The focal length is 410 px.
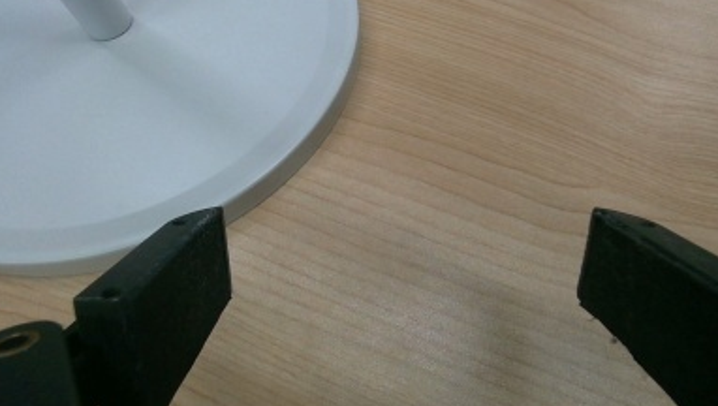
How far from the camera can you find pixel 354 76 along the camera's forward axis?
0.527 feet

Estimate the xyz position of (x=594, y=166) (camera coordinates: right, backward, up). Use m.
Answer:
(0.083, -0.141, 0.013)

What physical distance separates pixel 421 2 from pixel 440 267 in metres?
0.124

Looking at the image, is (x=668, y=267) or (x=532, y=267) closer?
(x=668, y=267)

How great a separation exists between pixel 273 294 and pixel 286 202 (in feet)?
0.103

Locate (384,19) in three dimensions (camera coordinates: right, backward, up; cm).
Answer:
(1.1, -17.8, 8.0)

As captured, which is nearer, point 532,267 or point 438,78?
point 532,267

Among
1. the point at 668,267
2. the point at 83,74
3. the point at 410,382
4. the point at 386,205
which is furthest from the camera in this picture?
the point at 83,74

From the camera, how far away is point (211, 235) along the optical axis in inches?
3.19

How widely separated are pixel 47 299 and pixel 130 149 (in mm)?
53

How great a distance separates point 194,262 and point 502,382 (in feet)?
0.288

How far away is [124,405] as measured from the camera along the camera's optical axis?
6.2 cm

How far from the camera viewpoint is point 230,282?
9.0 centimetres

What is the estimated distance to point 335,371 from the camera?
11.5 cm

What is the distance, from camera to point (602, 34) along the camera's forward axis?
17.0 cm

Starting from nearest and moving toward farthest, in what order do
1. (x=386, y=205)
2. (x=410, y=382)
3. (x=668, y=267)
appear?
(x=668, y=267) → (x=410, y=382) → (x=386, y=205)

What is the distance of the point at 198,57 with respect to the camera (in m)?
0.161

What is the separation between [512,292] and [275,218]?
79 millimetres

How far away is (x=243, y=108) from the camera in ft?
0.488

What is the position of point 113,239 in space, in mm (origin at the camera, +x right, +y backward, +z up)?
(-75, -127, -11)

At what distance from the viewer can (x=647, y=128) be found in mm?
147

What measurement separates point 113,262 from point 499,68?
15.5 centimetres

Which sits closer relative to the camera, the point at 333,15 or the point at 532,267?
the point at 532,267
